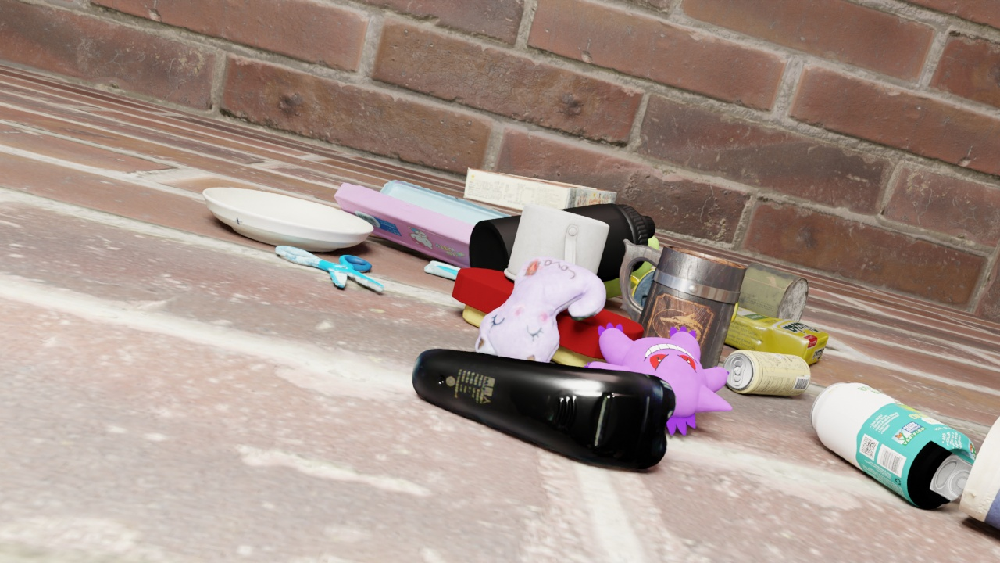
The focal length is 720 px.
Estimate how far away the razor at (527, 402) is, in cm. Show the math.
Opposite edges: (413, 386), (668, 419)
True span parallel to the image plane ≈ 15.0 cm
Apparent span = √((668 - 413)² + (419 - 386)²) = 257 px
Depth = focal length × true span / apparent span = 720 × 15.0 / 257 = 42.0 cm
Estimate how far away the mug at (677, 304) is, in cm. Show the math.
Opposite edges: (619, 270), (738, 302)
True span parallel to the image plane ≈ 11.2 cm
Apparent span = √((738 - 619)² + (302 - 270)²) = 123 px
Depth = focal length × true span / apparent span = 720 × 11.2 / 123 = 65.6 cm
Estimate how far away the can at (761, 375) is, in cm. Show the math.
Opposite edges: (723, 366), (810, 371)
True span parallel to the image plane ≈ 8.0 cm
Apparent span = √((810 - 723)² + (371 - 366)²) = 87 px
Depth = focal length × true span / apparent span = 720 × 8.0 / 87 = 66.2 cm
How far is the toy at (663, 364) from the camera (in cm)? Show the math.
Opposite edges: (613, 326), (718, 411)
True span parallel to the image plane ≈ 9.5 cm
Apparent span = √((718 - 613)² + (411 - 326)²) = 135 px
Depth = focal length × true span / apparent span = 720 × 9.5 / 135 = 50.7 cm
